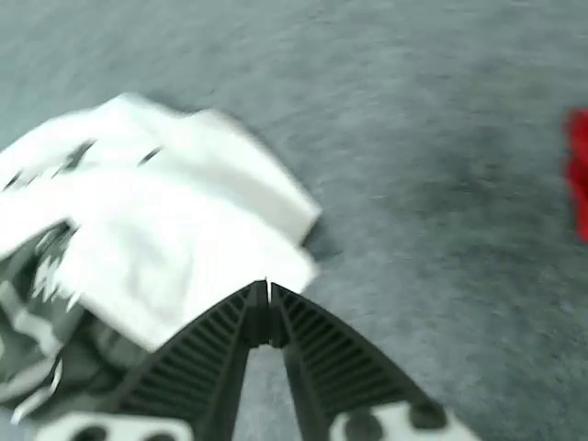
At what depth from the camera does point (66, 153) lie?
0.926ft

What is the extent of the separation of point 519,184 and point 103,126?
0.279 meters

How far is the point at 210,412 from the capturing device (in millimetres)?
80

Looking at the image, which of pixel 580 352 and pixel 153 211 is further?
pixel 580 352

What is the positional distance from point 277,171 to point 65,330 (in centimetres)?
16.1

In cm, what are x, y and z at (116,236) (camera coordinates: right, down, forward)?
(-9.4, 0.8, 22.0)

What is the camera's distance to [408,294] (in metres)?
0.281

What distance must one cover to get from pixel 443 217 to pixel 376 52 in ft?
0.429

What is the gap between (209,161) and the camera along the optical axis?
0.917 feet

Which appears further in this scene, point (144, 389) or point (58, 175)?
point (58, 175)

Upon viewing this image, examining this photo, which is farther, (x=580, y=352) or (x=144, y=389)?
(x=580, y=352)

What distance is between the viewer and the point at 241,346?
4.21 inches

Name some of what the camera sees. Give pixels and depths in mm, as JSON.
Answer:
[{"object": "white shirt", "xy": [164, 211], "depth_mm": 234}]

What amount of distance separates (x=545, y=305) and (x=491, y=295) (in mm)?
33

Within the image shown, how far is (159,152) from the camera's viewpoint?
0.268 meters

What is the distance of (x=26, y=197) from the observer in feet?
0.786

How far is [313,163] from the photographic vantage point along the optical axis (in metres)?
0.303

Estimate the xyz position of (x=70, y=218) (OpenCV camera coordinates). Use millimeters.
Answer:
(-125, -2, 234)
